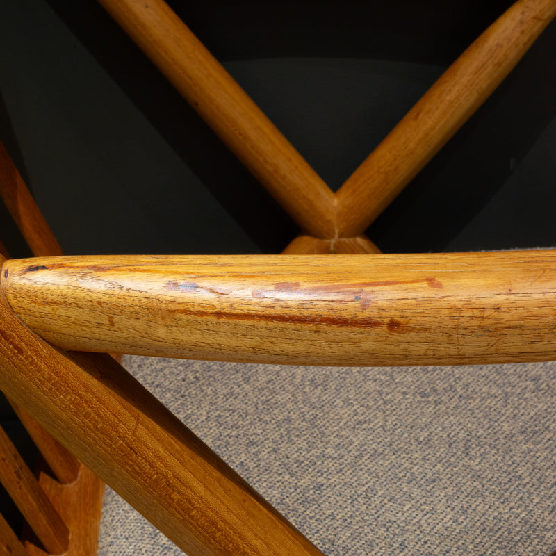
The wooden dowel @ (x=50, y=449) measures 17mm across.
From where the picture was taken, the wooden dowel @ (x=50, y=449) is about 715mm away.
